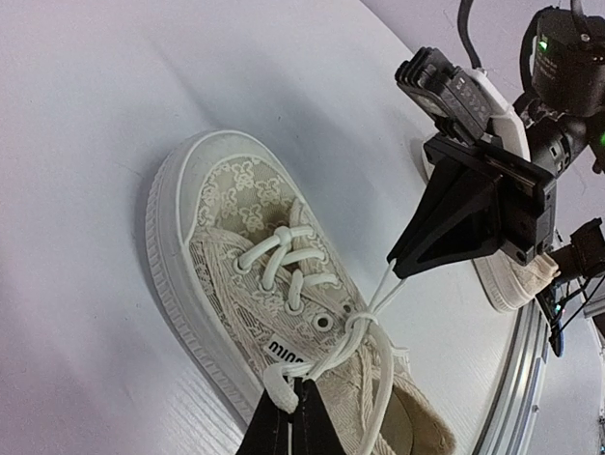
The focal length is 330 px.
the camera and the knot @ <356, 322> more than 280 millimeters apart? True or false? false
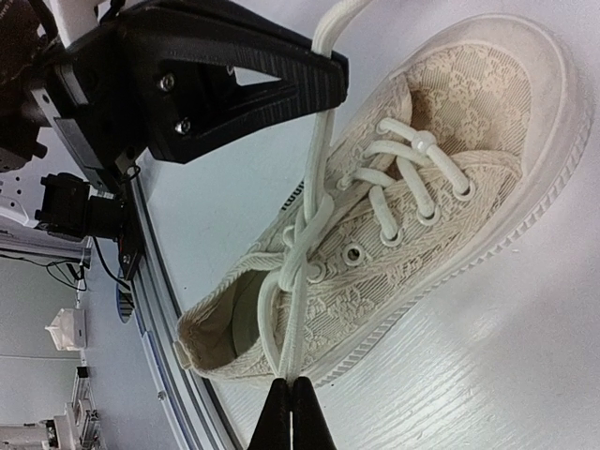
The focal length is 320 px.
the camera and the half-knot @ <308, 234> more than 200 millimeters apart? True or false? false
